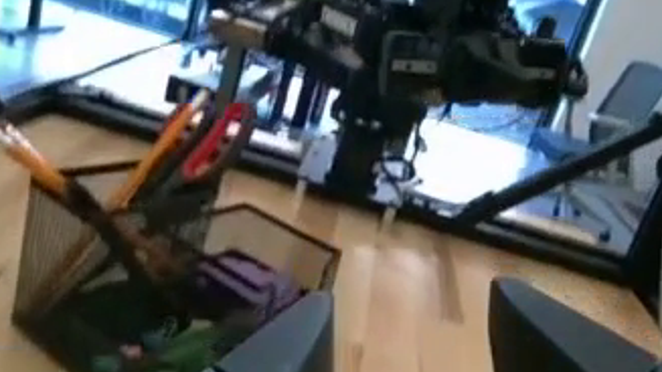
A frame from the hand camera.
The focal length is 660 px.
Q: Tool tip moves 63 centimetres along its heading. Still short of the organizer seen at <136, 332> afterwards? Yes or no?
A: no
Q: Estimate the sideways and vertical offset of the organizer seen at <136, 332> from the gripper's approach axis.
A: left: 151 millimetres, down: 164 millimetres
